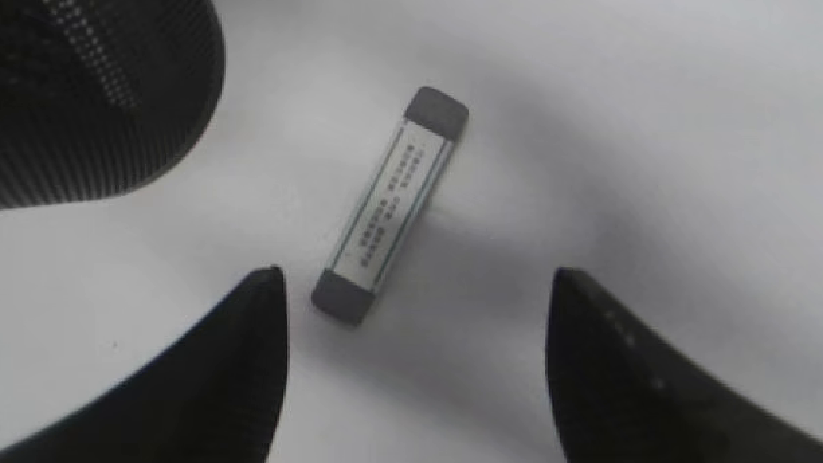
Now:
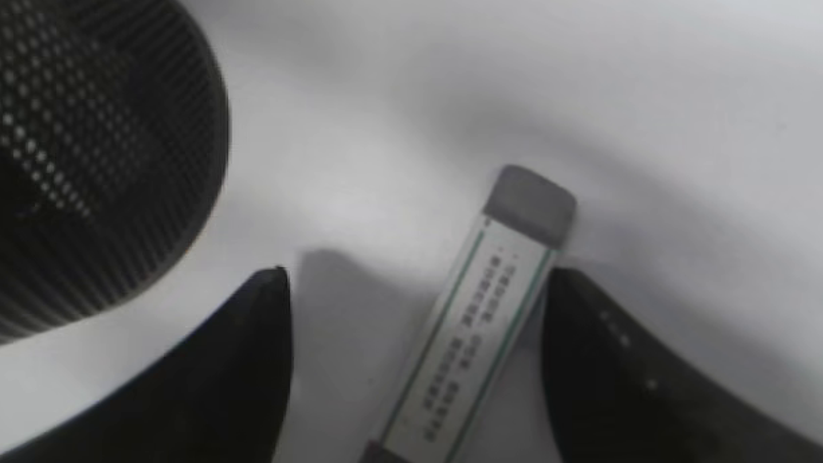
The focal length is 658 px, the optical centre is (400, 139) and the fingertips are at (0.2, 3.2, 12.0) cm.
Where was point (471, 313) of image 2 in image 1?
[393, 182]
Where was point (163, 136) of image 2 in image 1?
[181, 57]
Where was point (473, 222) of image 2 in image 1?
[396, 123]
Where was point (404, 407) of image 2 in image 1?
[347, 245]
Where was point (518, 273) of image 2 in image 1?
[425, 156]
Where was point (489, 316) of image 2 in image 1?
[405, 184]
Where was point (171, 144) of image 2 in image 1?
[186, 63]
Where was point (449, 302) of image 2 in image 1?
[378, 176]
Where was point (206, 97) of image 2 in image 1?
[209, 34]
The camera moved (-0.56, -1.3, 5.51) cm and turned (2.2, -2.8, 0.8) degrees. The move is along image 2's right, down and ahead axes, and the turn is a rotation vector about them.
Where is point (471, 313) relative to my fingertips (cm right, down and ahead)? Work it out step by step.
Match in image 1: (393, 182)
Lens distortion: small
Corrected for the turn = (393, 182) rotated by (-2.2, 2.8, -0.8) degrees = (426, 207)
Shift in y = 207 - 313 = -106 px
Pixels from centre = 207 - 139 = 68 px
Depth = (focal length * move down - pixels from centre * move ahead) / shift = (658 * (-1.3) - 68 * 5.51) / (-106) = (-855.4 - 374.68) / (-106) = -1230.08 / (-106) = 11.6 cm
Right of the camera = (x - centre x) * depth / focal length = (471 - 400) * 11.6 / 658 = 1.3 cm
Down from the camera = (y - centre y) * depth / focal length = (313 - 139) * 11.6 / 658 = 3.1 cm
From the fingertips = (right, down, depth) - fingertips = (1.3, 3.1, 11.6) - (0.2, 3.2, 12.0) = (1.1, -0.1, -0.4) cm
Would the fingertips close on that exact spot? yes
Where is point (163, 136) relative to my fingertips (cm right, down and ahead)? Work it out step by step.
Match in image 1: (181, 57)
Lens distortion: small
Corrected for the turn = (181, 57) rotated by (-2.2, 2.8, -0.8) degrees = (216, 86)
Shift in x = 216 - 163 = 53 px
Pixels from centre = 216 - 400 = -184 px
Depth = (focal length * move right - pixels from centre * move ahead) / shift = (658 * (-0.56) - (-184) * 5.51) / 53 = (-368.48 - (-1013.84)) / 53 = 645.36 / 53 = 12.2 cm
Right of the camera = (x - centre x) * depth / focal length = (163 - 400) * 12.2 / 658 = -4.4 cm
Down from the camera = (y - centre y) * depth / focal length = (136 - 139) * 12.2 / 658 = -0.1 cm
From the fingertips = (right, down, depth) - fingertips = (-4.4, -0.1, 12.2) - (0.2, 3.2, 12.0) = (-4.6, -3.3, 0.2) cm
Would the fingertips close on that exact spot? no
